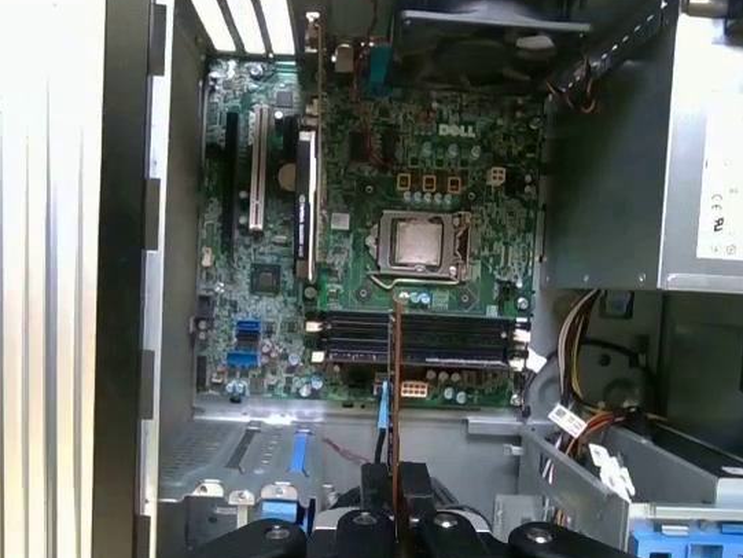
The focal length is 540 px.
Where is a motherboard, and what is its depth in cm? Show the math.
Location: (411, 209)
Opposite edges: (200, 228), (535, 246)
Size in the image = sqrt((535 - 200)**2 + (246 - 228)**2) = 335 px
Actual size ~ 24.5 cm
Distance from the camera = focal length * actual size / size in the image = 540 * 24.5 / 335 = 39.5 cm
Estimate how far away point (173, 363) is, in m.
0.35
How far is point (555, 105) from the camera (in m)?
0.39
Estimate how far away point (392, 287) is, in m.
0.40
